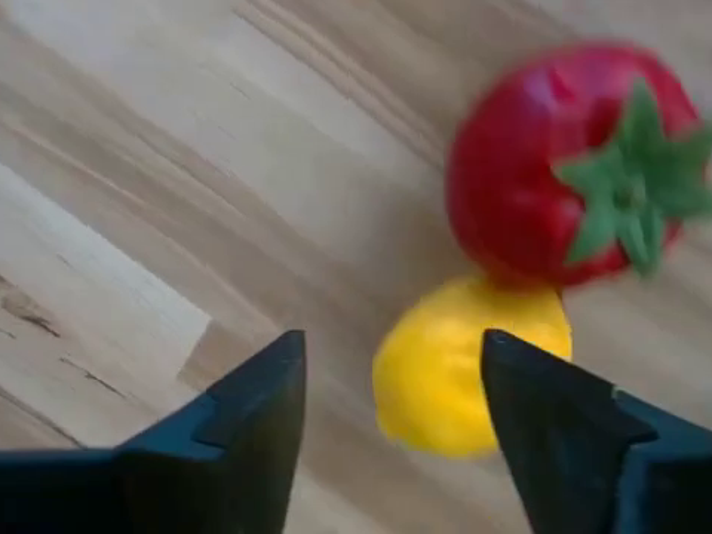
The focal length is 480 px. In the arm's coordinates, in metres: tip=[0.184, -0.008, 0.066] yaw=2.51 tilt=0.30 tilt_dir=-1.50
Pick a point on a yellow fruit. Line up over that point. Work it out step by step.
Yellow fruit: at (426, 373)
Spot straight below the gripper: (417, 308)
Error right in the picture ~ 0.004 m
Error up in the picture ~ -0.018 m
Picture right, in the arm's axes = (cos(yaw), sin(yaw)) = (cos(2.51), sin(2.51)) = (-0.807, 0.590)
Picture up, in the arm's axes = (-sin(yaw), cos(yaw)) = (-0.590, -0.807)
Move = error right * picture right + error up * picture up = 0.004 * (-0.807, 0.590) + (-0.018) * (-0.590, -0.807) = (0.007, 0.017) m
Target = tip + move = (0.184, -0.008) + (0.007, 0.017) = (0.191, 0.009) m
Length of the move = sqrt(0.007**2 + 0.017**2) = 0.018 m
Already lined up (within 0.02 m)? 0.018 < 0.02, so yes
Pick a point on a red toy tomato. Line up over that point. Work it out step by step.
Red toy tomato: at (588, 146)
Spot straight below the gripper: (417, 308)
Error right in the picture ~ 0.040 m
Error up in the picture ~ 0.045 m
Picture right, in the arm's axes = (cos(yaw), sin(yaw)) = (cos(2.51), sin(2.51)) = (-0.807, 0.590)
Picture up, in the arm's axes = (-sin(yaw), cos(yaw)) = (-0.590, -0.807)
Move = error right * picture right + error up * picture up = 0.040 * (-0.807, 0.590) + 0.045 * (-0.590, -0.807) = (-0.059, -0.013) m
Target = tip + move = (0.184, -0.008) + (-0.059, -0.013) = (0.125, -0.021) m
Length of the move = sqrt((-0.059)**2 + (-0.013)**2) = 0.060 m
Already lined up (within 0.02 m)? 0.060 >= 0.02, so no
